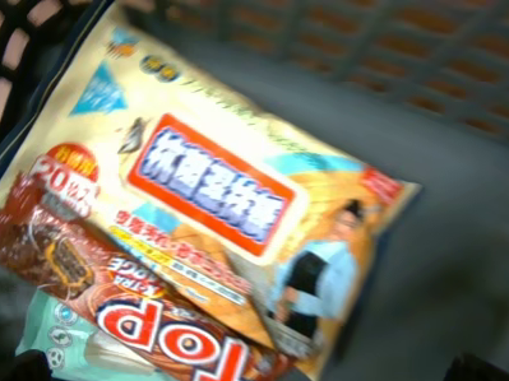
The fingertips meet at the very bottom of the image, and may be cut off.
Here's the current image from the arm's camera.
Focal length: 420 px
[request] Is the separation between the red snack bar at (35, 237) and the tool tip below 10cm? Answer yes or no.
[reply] no
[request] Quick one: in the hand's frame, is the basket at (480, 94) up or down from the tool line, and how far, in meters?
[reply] 0.042m up
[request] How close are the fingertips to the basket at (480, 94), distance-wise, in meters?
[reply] approximately 0.198m
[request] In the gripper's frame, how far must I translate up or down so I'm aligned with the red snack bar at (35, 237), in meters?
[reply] 0.023m down
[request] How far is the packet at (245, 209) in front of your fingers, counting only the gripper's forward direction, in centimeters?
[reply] approximately 13.6cm
